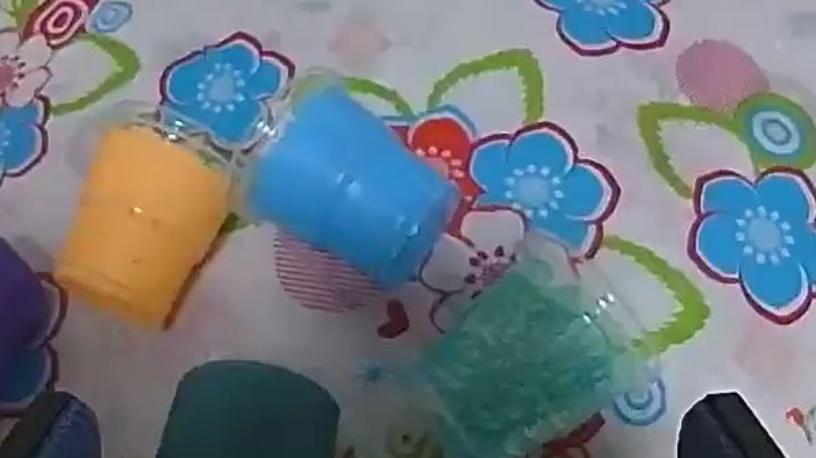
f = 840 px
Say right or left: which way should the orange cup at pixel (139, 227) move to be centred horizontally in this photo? Right.
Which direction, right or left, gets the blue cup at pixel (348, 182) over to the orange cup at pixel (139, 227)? Left.
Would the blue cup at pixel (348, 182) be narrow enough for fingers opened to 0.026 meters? No.
